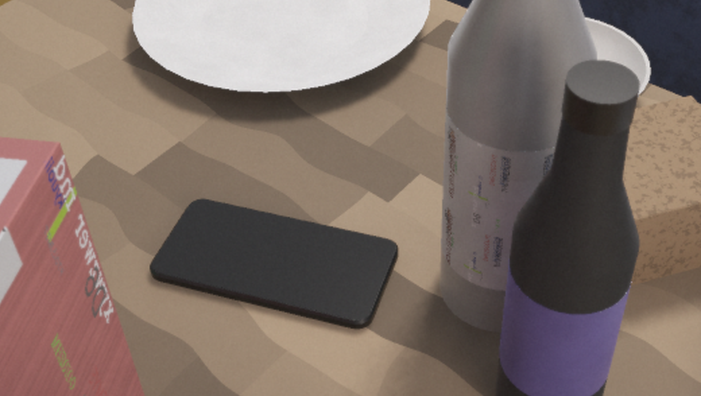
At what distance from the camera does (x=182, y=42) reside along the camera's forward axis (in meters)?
0.797

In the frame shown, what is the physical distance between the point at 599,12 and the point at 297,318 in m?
0.741

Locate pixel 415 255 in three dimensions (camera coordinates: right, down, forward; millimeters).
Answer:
(44, 38, 627)

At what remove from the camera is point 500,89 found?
450mm

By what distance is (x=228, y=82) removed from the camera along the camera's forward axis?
73.7 centimetres

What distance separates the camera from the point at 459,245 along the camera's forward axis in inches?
21.43

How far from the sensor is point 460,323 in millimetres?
585

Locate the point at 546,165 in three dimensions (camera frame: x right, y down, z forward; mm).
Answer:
(102, -17, 482)

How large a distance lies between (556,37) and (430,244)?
8.91 inches

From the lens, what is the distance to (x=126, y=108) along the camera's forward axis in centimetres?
75.1

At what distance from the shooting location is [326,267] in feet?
2.007

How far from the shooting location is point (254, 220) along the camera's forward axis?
2.116ft

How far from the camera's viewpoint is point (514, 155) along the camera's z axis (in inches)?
18.72

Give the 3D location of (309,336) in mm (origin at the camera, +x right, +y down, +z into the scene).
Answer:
(-25, 85, 583)
